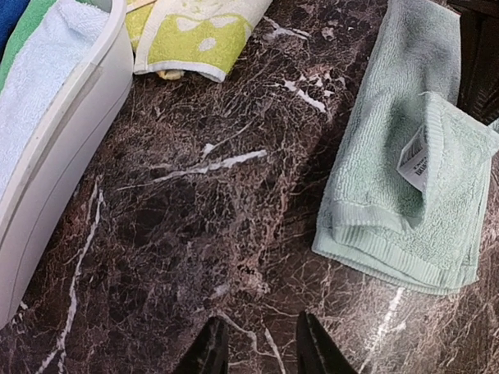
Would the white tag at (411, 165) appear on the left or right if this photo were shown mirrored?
left
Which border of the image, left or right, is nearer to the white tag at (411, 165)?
right
